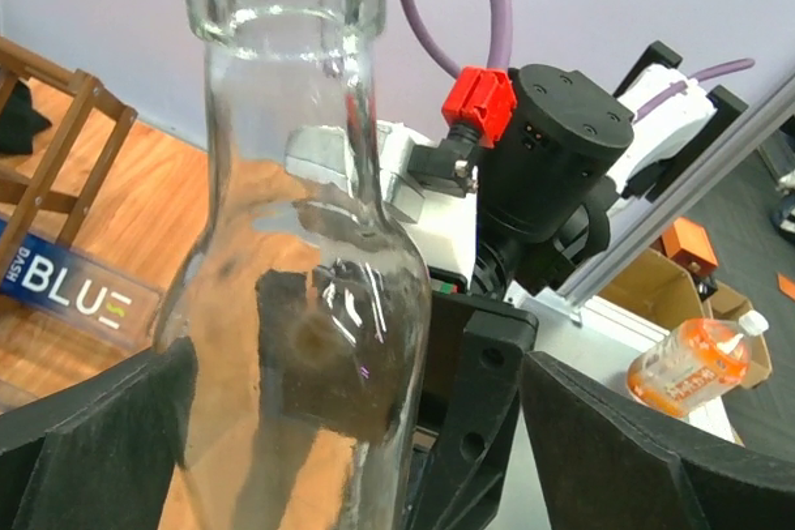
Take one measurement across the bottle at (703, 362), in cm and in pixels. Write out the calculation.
Actual size ≈ 10.2 cm
Edge pixels: (676, 327), (725, 390)
Size in the image = √((725 − 676)² + (390 − 327)²) = 80 px
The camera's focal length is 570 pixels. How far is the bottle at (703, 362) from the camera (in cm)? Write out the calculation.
Distance from the camera = focal length × actual size ÷ size in the image = 570 × 10.2 ÷ 80 = 72.7 cm
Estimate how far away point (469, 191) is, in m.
0.186
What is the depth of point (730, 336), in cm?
74.1
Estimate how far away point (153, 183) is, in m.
0.750
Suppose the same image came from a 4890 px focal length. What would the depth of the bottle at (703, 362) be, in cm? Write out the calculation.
Distance from the camera = focal length × actual size ÷ size in the image = 4890 × 10.2 ÷ 80 = 623.5 cm
